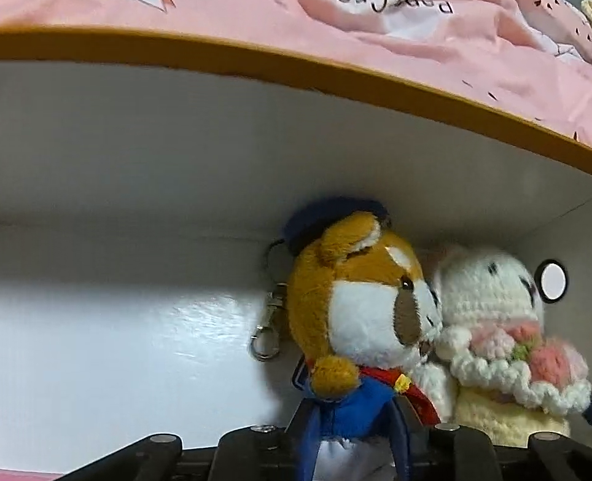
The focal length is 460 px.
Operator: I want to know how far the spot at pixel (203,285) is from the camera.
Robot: approximately 0.208m
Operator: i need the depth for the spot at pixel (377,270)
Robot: approximately 0.161m
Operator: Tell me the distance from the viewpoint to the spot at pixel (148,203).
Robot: approximately 0.184m
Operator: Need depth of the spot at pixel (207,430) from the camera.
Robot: approximately 0.182m
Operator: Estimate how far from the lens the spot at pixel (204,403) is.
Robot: approximately 0.186m
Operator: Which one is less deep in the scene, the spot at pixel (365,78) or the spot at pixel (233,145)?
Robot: the spot at pixel (365,78)
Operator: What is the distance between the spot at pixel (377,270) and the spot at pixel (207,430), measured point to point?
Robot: approximately 0.100m
